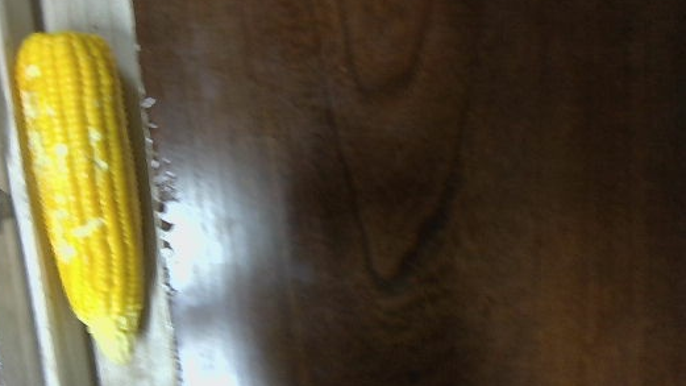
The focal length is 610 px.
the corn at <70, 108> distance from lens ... 302 millimetres
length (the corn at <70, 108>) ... 176 millimetres
